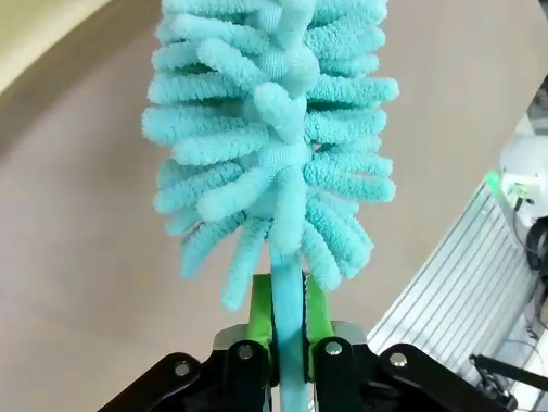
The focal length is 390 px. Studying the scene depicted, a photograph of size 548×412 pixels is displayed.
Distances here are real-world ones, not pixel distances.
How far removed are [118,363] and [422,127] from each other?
1.435ft

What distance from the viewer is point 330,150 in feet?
0.356

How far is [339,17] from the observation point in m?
0.096

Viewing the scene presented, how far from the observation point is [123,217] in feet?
1.088

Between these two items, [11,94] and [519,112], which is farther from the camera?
[519,112]

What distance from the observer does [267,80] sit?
92 millimetres

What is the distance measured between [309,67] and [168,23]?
3.9cm

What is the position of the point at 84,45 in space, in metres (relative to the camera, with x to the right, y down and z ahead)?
(-0.171, -0.143, 0.304)

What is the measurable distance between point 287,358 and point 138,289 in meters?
0.253

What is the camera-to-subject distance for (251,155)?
0.099 metres

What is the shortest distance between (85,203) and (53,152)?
0.053 m

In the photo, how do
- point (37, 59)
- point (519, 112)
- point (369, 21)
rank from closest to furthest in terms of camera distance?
point (369, 21) → point (37, 59) → point (519, 112)

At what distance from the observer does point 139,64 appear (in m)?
0.327

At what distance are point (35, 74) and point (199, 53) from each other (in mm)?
289

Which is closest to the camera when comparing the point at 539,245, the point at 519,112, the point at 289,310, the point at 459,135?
the point at 289,310

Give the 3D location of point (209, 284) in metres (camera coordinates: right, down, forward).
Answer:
(-0.061, 0.074, 0.367)

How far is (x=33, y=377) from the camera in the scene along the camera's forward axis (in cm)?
29.9

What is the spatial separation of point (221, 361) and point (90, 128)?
0.278 meters

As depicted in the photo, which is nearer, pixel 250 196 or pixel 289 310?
pixel 250 196

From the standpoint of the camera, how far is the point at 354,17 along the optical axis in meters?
0.096

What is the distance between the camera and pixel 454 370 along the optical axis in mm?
726

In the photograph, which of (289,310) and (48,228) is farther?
(48,228)

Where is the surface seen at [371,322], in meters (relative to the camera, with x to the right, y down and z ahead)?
(0.117, 0.140, 0.450)
